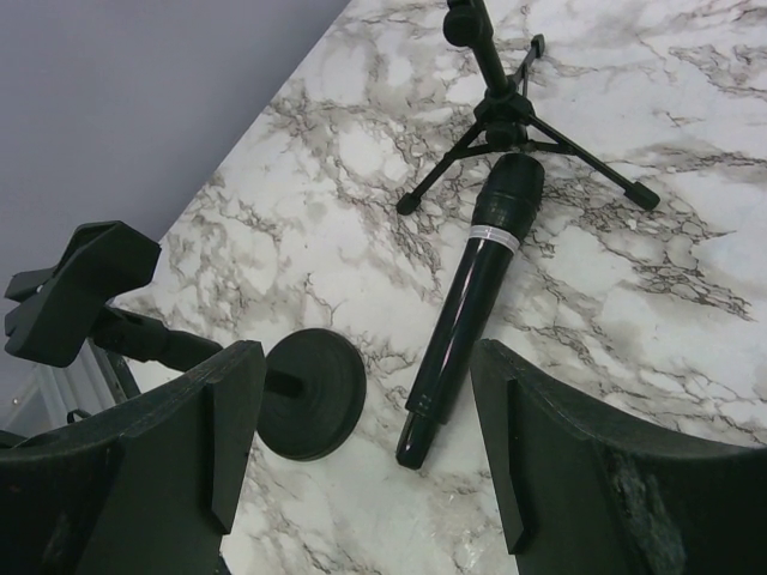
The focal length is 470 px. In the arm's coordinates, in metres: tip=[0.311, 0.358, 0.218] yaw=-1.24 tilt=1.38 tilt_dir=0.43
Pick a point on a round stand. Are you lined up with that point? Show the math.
Round stand: pixel (302, 428)
Where the gripper would land if lowered vertically: (518, 444)
Offset right in the picture: about -0.165 m
Offset up in the picture: about 0.025 m
Picture right, in the arm's axes = (cos(yaw), sin(yaw)) = (cos(-1.24), sin(-1.24)) = (0.325, -0.946)
Picture up, in the arm's axes = (-sin(yaw), cos(yaw)) = (0.946, 0.325)
Move = offset right * picture right + offset up * picture up = -0.165 * (0.325, -0.946) + 0.025 * (0.946, 0.325) = (-0.030, 0.164) m
Target = tip + move = (0.311, 0.358) + (-0.030, 0.164) = (0.281, 0.522) m
Distance to move = sqrt((-0.030)^2 + 0.164^2) = 0.167 m
Lined up (within 0.02 m)? 0.167 >= 0.02, so no
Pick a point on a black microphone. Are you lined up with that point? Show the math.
Black microphone: pixel (507, 206)
Where the gripper would land if lowered vertically: (518, 444)
Offset right in the picture: about 0.024 m (measured parallel to the ground, though from here the point appears left of the landing spot)
Offset up in the picture: about 0.151 m
Picture right, in the arm's axes = (cos(yaw), sin(yaw)) = (cos(-1.24), sin(-1.24)) = (0.325, -0.946)
Picture up, in the arm's axes = (-sin(yaw), cos(yaw)) = (0.946, 0.325)
Move = offset right * picture right + offset up * picture up = 0.024 * (0.325, -0.946) + 0.151 * (0.946, 0.325) = (0.151, 0.026) m
Target = tip + move = (0.311, 0.358) + (0.151, 0.026) = (0.462, 0.384) m
Distance to move = sqrt(0.151^2 + 0.026^2) = 0.153 m
Lined up (within 0.02 m)? 0.153 >= 0.02, so no
